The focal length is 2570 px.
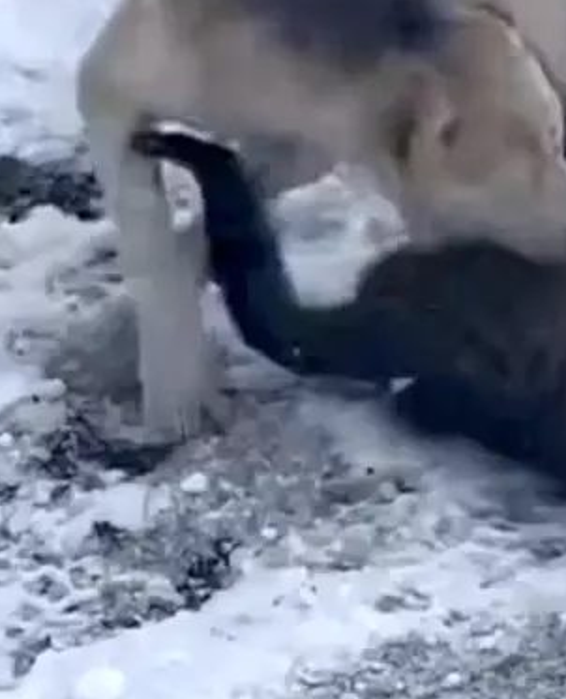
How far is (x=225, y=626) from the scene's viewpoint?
12.2 ft

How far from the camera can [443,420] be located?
400 centimetres

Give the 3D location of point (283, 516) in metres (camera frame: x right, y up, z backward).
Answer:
(0.00, -0.25, -3.93)

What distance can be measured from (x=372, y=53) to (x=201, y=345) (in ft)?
1.97

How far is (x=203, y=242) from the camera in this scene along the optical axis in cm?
411

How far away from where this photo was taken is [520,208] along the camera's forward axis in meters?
3.80

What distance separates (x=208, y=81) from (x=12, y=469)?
69 centimetres

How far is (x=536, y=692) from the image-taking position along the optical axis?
360cm

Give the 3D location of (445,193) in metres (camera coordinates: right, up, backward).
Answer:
(0.24, 0.23, -3.81)

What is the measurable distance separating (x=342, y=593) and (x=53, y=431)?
1.99 feet

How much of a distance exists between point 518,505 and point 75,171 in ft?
3.94

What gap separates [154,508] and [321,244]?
29.7 inches

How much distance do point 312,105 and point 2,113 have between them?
117 cm

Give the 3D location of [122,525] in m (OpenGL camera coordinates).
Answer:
(-0.24, -0.26, -3.91)

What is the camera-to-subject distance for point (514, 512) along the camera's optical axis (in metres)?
3.91

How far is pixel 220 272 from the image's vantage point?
3.95 meters

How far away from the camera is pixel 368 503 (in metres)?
3.95

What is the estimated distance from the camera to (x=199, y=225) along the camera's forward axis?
4.14 meters
